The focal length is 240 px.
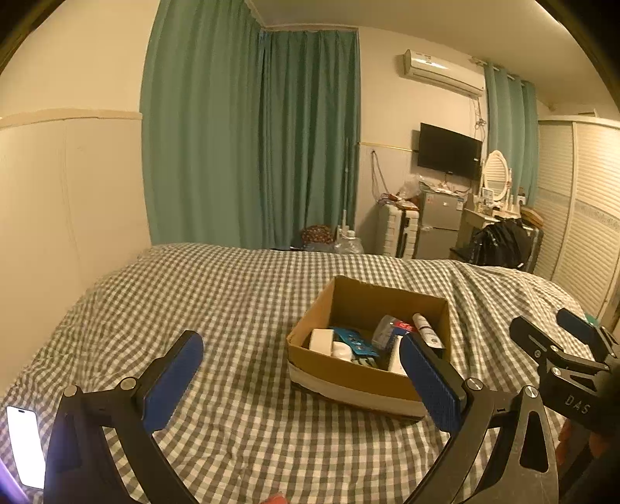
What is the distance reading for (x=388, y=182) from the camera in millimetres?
2004

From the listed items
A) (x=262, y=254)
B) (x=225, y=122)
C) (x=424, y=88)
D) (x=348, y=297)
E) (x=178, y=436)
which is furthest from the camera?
(x=424, y=88)

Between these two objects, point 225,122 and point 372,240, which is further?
point 372,240

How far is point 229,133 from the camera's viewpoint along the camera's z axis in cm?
129.4

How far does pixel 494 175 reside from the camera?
1.67 m

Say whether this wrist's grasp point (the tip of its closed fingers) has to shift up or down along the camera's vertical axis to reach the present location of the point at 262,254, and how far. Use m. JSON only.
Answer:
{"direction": "up", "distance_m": 0.067}

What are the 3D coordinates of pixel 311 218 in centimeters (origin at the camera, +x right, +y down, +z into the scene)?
(10.9, -45.9, 233.8)

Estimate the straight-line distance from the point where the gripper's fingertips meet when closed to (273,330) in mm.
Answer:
326

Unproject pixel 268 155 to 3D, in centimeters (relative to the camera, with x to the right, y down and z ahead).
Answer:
(-29.1, -101.0, 203.0)

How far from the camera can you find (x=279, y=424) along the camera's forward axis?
0.905 feet

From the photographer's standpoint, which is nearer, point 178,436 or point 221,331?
point 178,436

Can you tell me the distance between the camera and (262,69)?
5.478 feet

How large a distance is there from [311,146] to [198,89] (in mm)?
1345

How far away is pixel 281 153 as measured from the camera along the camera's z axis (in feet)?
6.78

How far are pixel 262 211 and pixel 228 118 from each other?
42.36 inches

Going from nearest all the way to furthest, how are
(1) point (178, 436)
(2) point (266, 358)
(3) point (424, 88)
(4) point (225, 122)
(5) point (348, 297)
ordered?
(1) point (178, 436) → (2) point (266, 358) → (5) point (348, 297) → (4) point (225, 122) → (3) point (424, 88)

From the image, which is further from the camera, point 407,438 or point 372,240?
point 372,240

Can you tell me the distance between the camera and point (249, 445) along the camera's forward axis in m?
0.24

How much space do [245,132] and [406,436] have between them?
195.7cm

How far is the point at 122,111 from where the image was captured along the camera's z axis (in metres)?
0.46

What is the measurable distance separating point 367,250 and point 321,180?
819 millimetres

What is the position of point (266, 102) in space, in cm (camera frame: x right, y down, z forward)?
(-31.4, -148.9, 181.3)

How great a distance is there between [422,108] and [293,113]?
1.23 m

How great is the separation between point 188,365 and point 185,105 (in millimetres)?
1179

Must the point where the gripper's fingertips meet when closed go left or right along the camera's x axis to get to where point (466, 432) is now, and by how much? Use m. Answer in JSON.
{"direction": "right", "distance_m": 0.048}

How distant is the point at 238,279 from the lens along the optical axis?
1.910 feet

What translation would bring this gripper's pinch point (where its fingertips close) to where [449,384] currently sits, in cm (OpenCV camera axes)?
(5.3, 0.8, -6.5)
